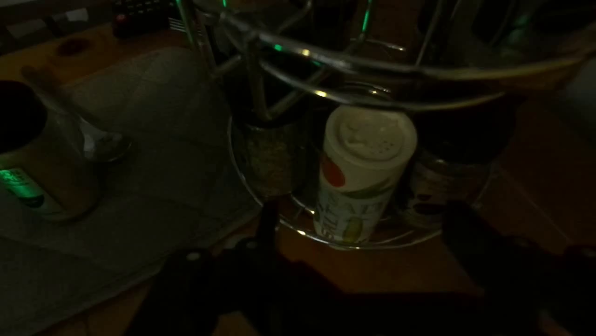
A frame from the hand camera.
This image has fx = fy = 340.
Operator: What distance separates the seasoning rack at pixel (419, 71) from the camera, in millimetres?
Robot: 89
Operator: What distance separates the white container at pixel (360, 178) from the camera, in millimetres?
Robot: 144
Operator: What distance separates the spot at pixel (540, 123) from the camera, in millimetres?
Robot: 284
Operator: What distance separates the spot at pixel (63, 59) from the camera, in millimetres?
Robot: 329
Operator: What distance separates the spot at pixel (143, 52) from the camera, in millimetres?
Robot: 326
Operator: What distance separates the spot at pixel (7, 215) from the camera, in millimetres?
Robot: 235
